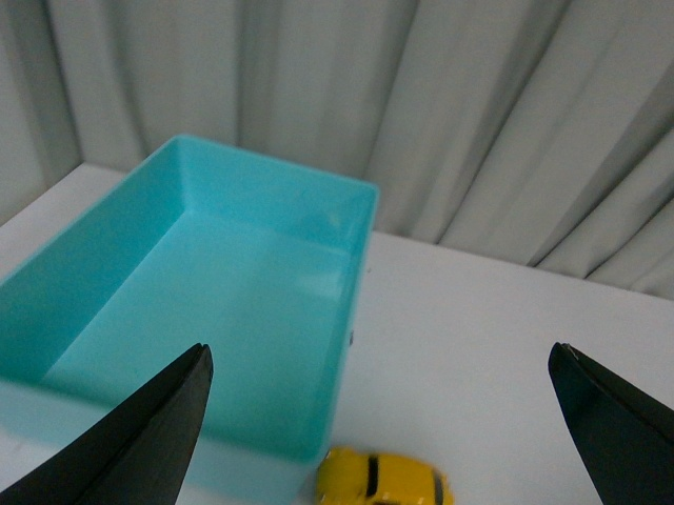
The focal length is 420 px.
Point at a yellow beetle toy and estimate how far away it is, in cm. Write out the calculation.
Location: (384, 479)
Endpoints: (316, 475), (445, 475)
Span in pixels = 445 - 316 = 129 px
True span: about 9.8 cm
Depth = focal length * true span / span in pixels = 420 * 9.8 / 129 = 31.9 cm
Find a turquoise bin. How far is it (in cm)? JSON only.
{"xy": [363, 201], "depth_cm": 47.3}
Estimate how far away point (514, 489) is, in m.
0.347
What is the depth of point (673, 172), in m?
0.458
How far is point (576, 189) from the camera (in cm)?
48.5
